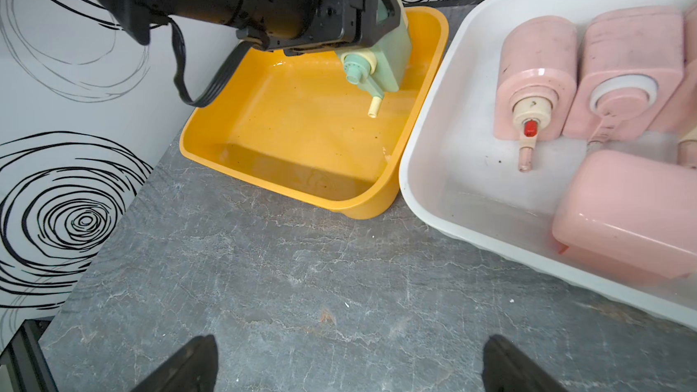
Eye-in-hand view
Q: lateral offset of the yellow plastic storage box at column 430, row 73 from the end effector's fingertips.
(A) left: 3 inches
(B) right: 3 inches
B
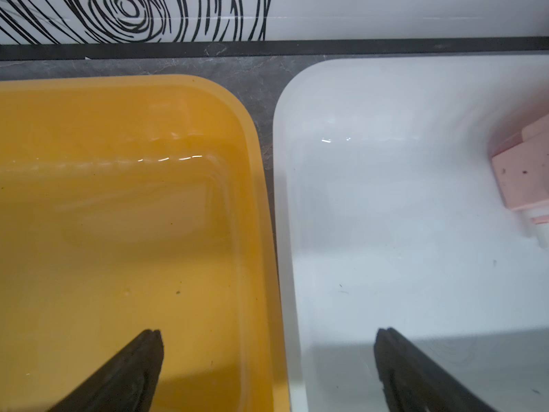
Q: lateral offset of the yellow bin at column 83, row 214 from the end effector's fingertips.
(A) right: 6 inches
(B) left: 6 inches
B
